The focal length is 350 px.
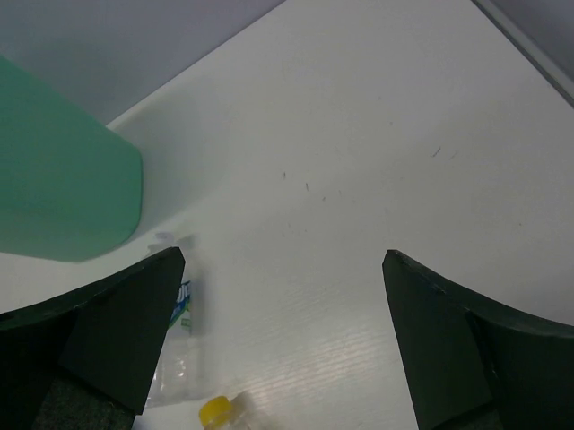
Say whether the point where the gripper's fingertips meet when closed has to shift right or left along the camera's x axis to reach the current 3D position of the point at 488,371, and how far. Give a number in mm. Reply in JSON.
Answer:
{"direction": "right", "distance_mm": 43}

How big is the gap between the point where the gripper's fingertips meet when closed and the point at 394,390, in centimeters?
23.3

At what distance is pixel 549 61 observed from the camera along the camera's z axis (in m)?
0.35

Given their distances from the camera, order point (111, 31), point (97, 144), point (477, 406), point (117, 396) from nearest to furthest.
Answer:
point (477, 406), point (117, 396), point (97, 144), point (111, 31)

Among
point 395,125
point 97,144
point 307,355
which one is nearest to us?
point 307,355

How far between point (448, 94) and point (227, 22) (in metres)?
0.38

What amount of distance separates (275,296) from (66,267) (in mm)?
383

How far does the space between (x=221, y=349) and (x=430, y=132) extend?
0.33 meters

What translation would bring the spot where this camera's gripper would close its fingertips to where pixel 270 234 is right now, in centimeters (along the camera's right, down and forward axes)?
(-2.3, 0.7, 26.9)

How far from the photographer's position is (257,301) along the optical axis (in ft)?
1.30

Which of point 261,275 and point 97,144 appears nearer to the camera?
point 261,275

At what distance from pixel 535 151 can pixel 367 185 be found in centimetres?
16.0

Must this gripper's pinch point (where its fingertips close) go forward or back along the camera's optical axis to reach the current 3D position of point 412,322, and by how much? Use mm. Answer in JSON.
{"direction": "back", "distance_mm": 37}

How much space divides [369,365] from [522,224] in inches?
7.44

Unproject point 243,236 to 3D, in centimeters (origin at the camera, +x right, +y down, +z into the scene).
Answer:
(-6.3, 3.0, 43.4)

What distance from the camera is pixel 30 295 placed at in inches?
22.65

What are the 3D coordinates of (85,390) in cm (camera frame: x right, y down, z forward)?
(-5.0, 4.2, 8.3)

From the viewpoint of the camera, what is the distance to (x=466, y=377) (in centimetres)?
7.7

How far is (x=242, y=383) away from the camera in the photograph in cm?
37.2

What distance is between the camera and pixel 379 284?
34.6 centimetres

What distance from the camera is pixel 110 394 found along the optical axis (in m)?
0.09

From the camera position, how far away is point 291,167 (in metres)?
0.44

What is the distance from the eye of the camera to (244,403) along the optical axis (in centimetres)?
36.5

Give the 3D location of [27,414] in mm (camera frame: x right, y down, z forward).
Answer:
(-53, 40, 69)

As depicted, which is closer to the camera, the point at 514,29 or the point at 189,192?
the point at 514,29

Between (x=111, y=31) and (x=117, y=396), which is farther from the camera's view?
(x=111, y=31)

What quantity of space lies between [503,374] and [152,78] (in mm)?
666
